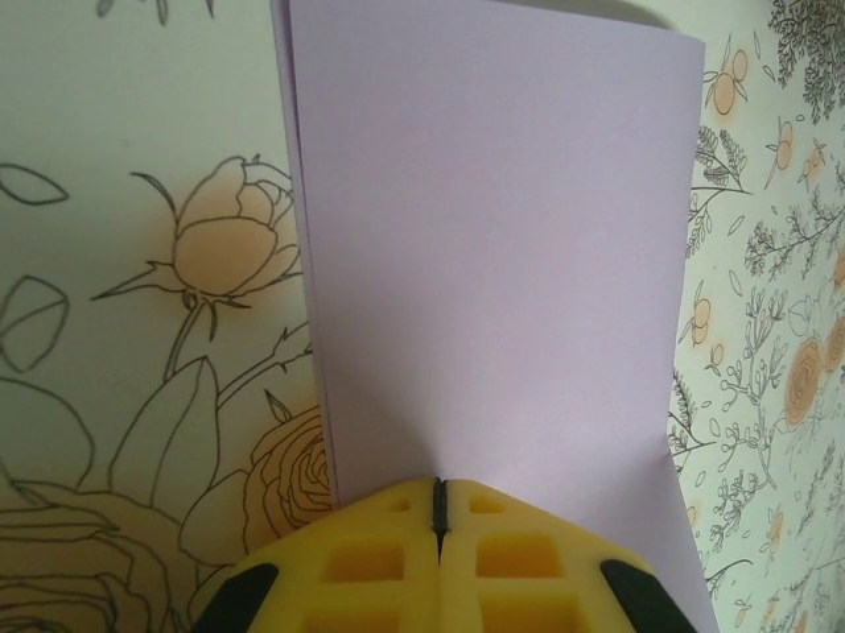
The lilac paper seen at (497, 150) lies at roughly nine centimetres from the camera.
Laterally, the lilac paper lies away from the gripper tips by one centimetre to the right.
